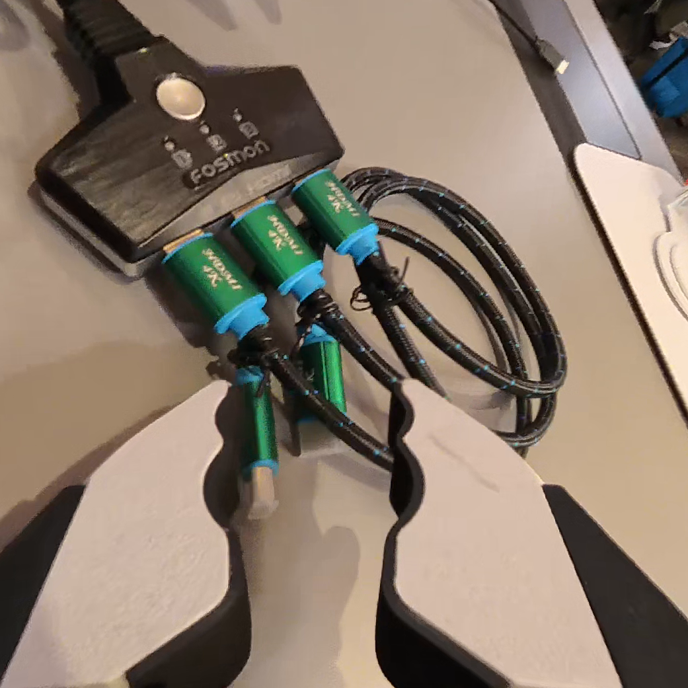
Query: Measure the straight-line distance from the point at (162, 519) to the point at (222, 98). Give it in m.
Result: Straight line: 0.146 metres.
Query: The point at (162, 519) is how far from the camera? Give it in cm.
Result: Depth: 8.1 centimetres.
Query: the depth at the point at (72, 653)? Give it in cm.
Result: 5.9 centimetres or so.
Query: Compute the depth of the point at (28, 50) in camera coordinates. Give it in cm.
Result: Its depth is about 19.1 centimetres.
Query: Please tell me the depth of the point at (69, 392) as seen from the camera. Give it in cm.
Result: Roughly 14.3 centimetres from the viewpoint.
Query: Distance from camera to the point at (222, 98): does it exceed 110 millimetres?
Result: yes
